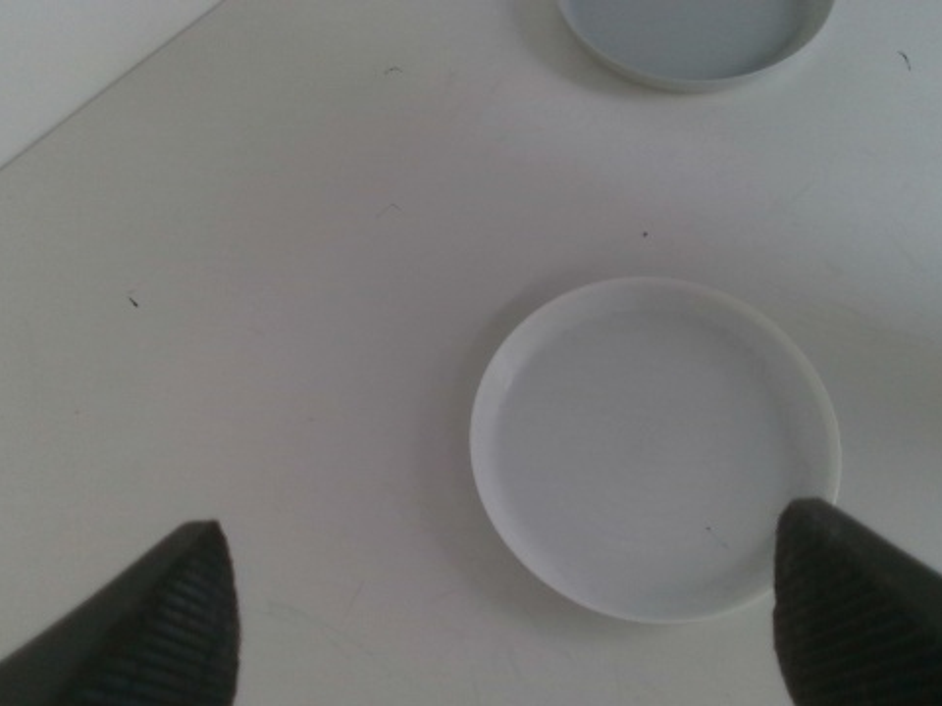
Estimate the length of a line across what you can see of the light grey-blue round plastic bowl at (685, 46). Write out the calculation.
True span ≈ 14.5 cm
Edges: (583, 46), (803, 46)
Span in pixels = 803 - 583 = 220 px
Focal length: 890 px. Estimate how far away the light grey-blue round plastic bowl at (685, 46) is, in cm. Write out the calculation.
Depth = focal length · true span / span in pixels = 890 · 14.5 / 220 = 58.7 cm
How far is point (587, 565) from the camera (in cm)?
43.6
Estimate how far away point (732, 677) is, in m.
0.423
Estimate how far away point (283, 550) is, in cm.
46.6
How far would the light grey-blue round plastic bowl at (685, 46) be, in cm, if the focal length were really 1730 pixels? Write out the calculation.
Depth = focal length · true span / span in pixels = 1730 · 14.5 / 220 = 114.0 cm
